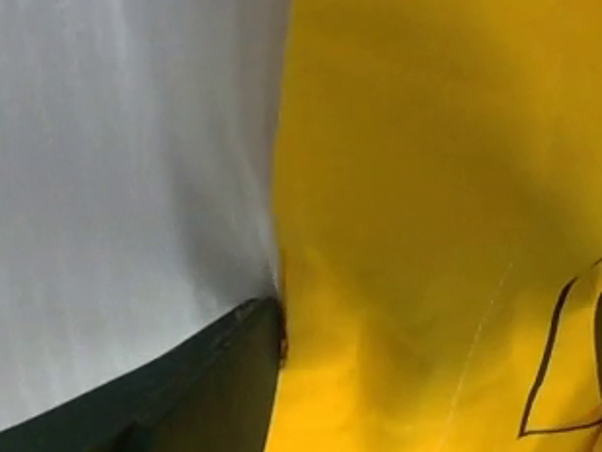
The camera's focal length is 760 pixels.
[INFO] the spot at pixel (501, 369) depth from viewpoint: 166 mm
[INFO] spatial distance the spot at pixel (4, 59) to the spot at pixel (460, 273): 86 mm
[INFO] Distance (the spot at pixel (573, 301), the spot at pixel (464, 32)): 69 mm
